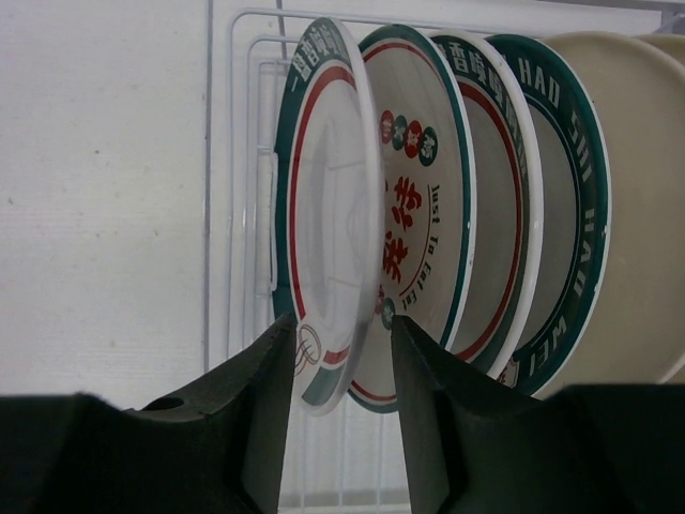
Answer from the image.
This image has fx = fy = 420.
Q: What's the distance to the spot at (41,367) from the camera position, in inches? A rough figure will do.
A: approx. 13 inches
Q: What is the depth value of the cream plate seen at (637,193), in inches? A rough figure will do.
A: approx. 7 inches
Q: Measure how far the spot at (413,368) and the cream plate seen at (637,193) are from each other. Answer in inches. A rough figure will do.
A: approx. 6 inches
